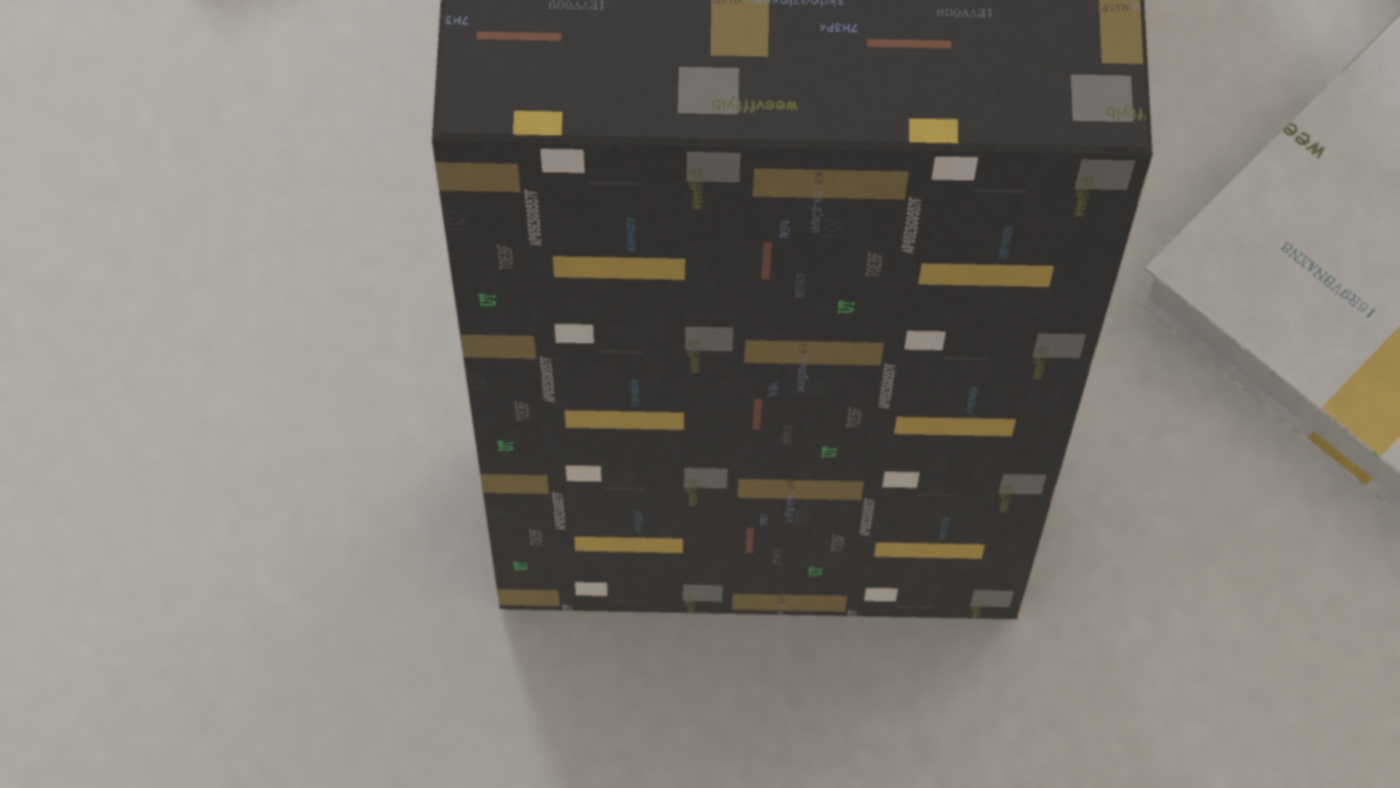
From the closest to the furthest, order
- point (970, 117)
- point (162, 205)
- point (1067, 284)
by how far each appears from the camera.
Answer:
1. point (970, 117)
2. point (1067, 284)
3. point (162, 205)

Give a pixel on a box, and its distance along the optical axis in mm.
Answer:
[781, 289], 431 mm

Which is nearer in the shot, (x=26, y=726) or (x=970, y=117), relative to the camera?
(x=970, y=117)

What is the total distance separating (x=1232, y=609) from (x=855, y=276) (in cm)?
15.6

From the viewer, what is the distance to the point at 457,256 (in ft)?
1.390

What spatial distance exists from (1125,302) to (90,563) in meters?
0.201

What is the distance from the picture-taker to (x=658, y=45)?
1.312ft

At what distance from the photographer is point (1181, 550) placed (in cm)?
55.6

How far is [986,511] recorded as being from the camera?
0.504 meters

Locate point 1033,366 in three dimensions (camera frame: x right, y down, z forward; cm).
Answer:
(5.0, -0.4, 45.3)

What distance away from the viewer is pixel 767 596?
21.30 inches

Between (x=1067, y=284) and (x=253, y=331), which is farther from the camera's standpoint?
(x=253, y=331)

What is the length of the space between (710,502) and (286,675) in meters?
0.093

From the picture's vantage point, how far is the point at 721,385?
1.512ft

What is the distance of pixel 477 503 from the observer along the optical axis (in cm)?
55.9

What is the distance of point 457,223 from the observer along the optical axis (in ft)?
1.361

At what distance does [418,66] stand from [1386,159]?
0.189 metres

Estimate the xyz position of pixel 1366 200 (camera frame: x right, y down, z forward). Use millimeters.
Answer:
(126, -37, 571)
